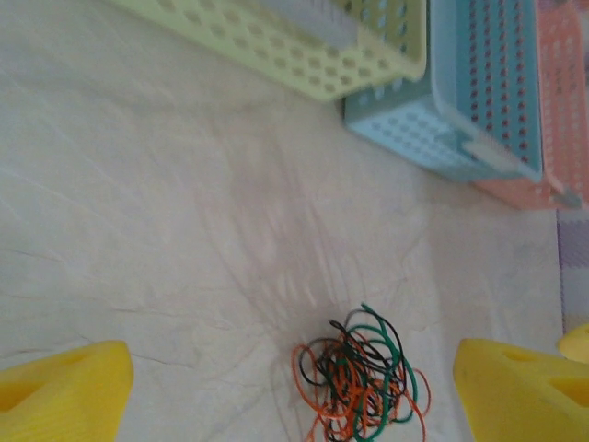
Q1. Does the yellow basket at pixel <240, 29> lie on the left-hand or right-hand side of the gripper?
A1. Left, that's it.

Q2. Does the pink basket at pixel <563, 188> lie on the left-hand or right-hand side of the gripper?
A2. Right, that's it.

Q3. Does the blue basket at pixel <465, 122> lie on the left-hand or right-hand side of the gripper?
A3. Right, that's it.

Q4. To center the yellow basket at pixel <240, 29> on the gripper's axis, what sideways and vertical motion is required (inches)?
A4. The sideways and vertical offset from the gripper's axis to the yellow basket at pixel <240, 29> is 1.0 in to the left and 3.2 in up.

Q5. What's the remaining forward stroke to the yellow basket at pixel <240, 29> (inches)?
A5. Approximately 6.0 in.

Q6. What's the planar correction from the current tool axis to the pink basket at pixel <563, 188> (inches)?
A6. The alignment correction needed for the pink basket at pixel <563, 188> in gripper coordinates is 11.6 in to the right and 2.5 in down.

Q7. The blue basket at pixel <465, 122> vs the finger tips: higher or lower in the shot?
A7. The blue basket at pixel <465, 122> is higher in the shot.

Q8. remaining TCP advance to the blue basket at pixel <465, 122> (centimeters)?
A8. The blue basket at pixel <465, 122> is 18.3 cm ahead.

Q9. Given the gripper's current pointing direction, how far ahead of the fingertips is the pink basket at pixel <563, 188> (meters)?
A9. 0.294 m along the approach axis.

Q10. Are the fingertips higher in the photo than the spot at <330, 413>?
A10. Yes.

